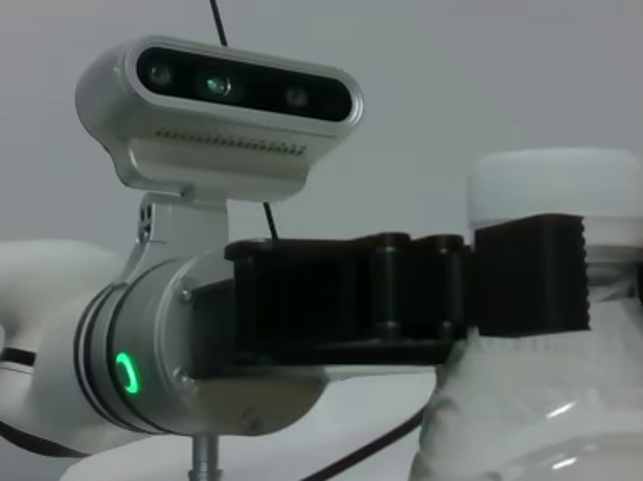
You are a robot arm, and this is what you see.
Q: distance between the point at (356, 50) and the point at (50, 177), in m? Answer in JSON.
A: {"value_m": 0.240}
Q: distance between the point at (394, 202) and the point at (364, 147), in m? Answer in JSON.
A: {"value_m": 0.049}
Q: distance between the point at (9, 184) and the point at (443, 232), in m? Answer in JSON.
A: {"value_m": 0.323}
Q: Tell me the distance between the camera and the point at (9, 184). Report lengths in m. Answer in JSON.
A: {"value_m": 0.730}
Q: depth from camera for the point at (50, 177)
Report lengths in m. Answer in JSON.
A: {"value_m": 0.732}
Q: In this picture, how far from the camera is the point at (301, 32), in m? Answer in JSON.
A: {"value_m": 0.725}
